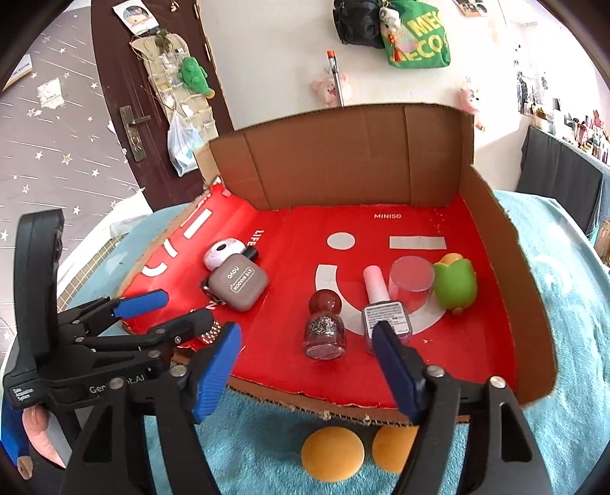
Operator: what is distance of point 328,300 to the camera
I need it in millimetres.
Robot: roughly 180 mm
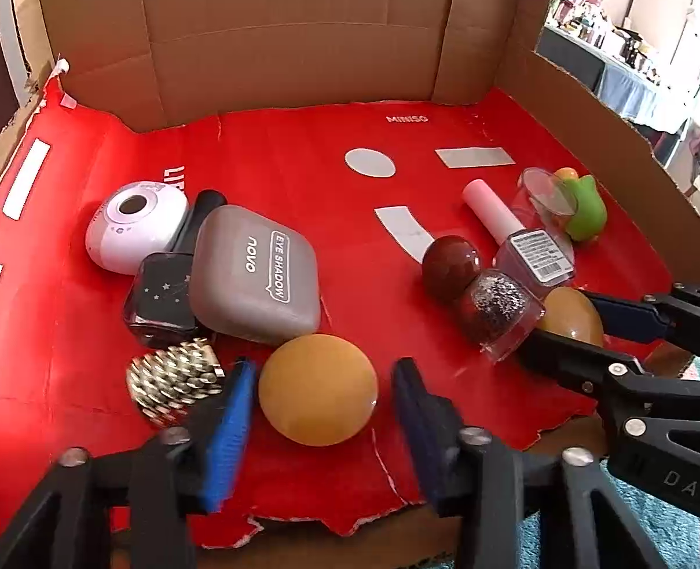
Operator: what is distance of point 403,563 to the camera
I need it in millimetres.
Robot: roughly 66 mm
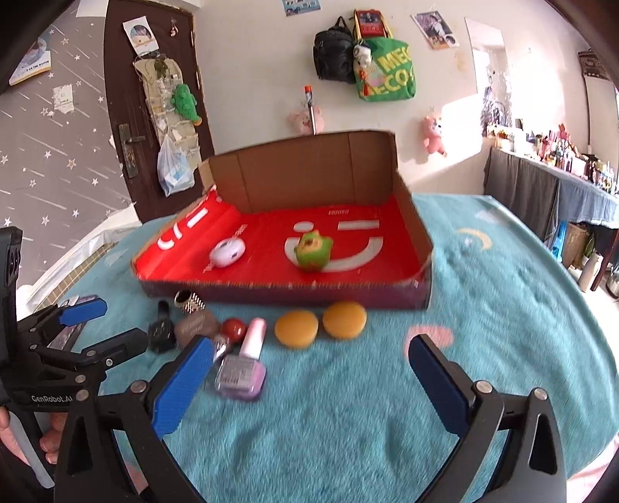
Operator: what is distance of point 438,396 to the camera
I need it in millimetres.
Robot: roughly 74 mm
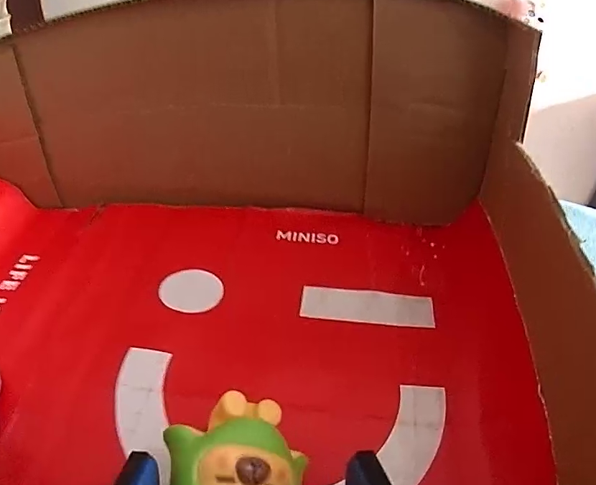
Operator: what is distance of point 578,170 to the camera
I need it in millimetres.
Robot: roughly 1274 mm
